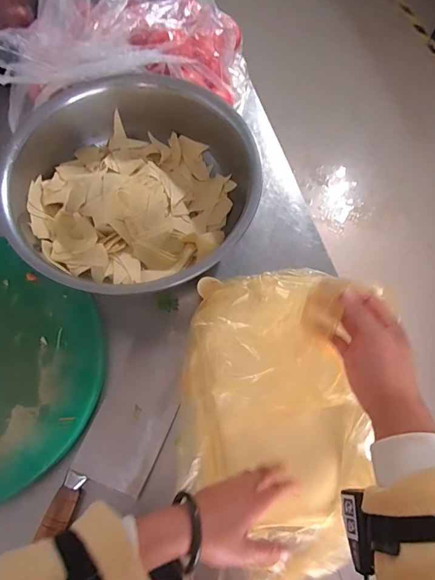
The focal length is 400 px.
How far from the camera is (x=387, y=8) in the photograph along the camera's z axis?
2.09 m

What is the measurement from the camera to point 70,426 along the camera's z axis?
0.57 m

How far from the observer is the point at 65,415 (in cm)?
57.6

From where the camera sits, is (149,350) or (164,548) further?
(149,350)

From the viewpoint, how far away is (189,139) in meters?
0.73

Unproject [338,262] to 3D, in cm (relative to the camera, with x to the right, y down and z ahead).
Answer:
(47.0, -10.5, 154.8)

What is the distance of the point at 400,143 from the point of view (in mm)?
1817

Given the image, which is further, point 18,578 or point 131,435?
point 131,435

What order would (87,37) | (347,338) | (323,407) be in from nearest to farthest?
1. (347,338)
2. (323,407)
3. (87,37)

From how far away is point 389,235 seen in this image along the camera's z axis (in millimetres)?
1567

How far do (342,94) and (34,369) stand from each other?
1897mm

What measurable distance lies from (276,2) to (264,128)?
5.632 ft

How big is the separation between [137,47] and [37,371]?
56.1cm

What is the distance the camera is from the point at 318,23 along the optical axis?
2077 mm

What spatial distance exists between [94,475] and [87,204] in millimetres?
393

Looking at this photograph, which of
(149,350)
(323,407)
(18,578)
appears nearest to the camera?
(18,578)

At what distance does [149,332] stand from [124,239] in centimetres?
15.1

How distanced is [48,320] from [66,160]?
282 mm

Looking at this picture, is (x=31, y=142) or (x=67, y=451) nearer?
(x=67, y=451)

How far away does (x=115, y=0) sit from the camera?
752mm

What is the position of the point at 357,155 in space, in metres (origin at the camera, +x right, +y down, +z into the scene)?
(0.620, -0.596, 1.790)

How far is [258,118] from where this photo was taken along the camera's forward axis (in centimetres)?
81.2

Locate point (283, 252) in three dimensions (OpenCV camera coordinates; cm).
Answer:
(11.6, -6.6, 70.8)
